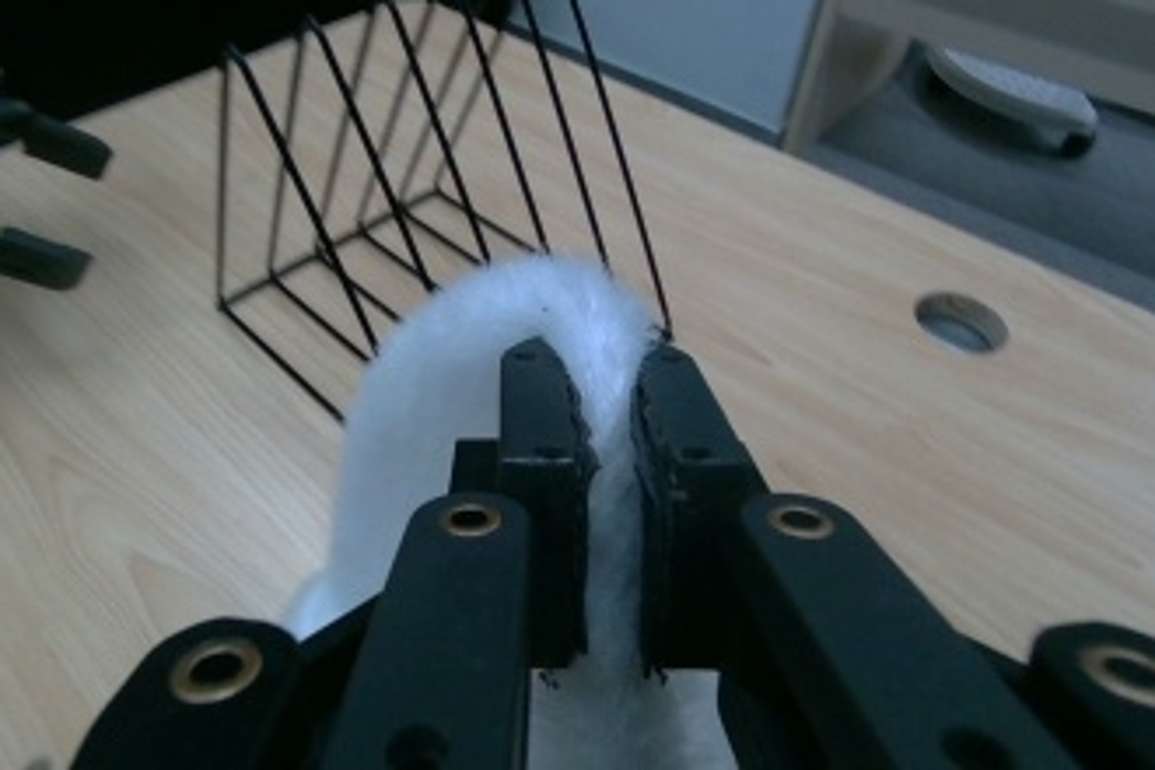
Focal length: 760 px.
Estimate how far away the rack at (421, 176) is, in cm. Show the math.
Real span ~ 28.3 cm
Edges: (217, 251), (617, 135)
Span in pixels = sqrt((617 - 217)**2 + (251 - 135)**2) = 416 px
Depth = focal length * real span / span in pixels = 760 * 28.3 / 416 = 51.7 cm
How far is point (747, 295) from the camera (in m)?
0.433
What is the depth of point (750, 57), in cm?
148.3
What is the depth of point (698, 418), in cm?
8.6
